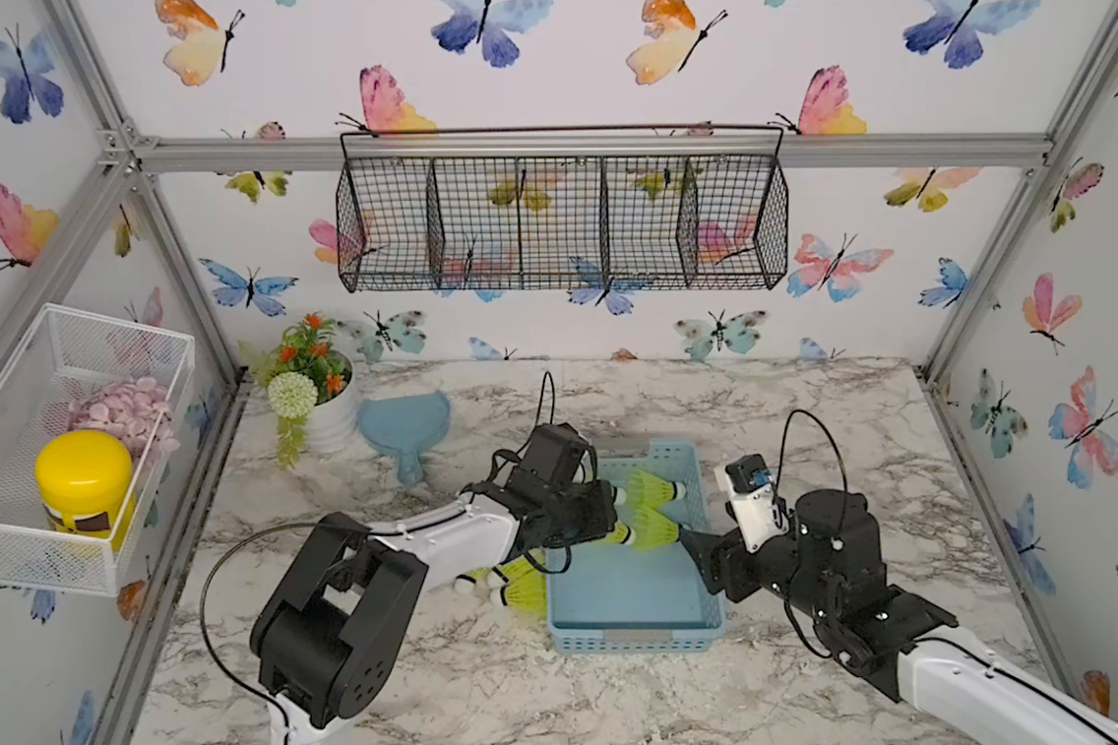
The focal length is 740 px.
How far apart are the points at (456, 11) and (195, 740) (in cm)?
89.1
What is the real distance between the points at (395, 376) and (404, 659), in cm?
49.7
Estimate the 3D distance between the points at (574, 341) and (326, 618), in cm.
76.6
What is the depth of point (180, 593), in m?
0.990
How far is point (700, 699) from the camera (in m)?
0.892
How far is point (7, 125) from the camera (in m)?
0.791
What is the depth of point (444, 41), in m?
0.874
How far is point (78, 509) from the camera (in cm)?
64.6
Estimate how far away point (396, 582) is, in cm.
53.3
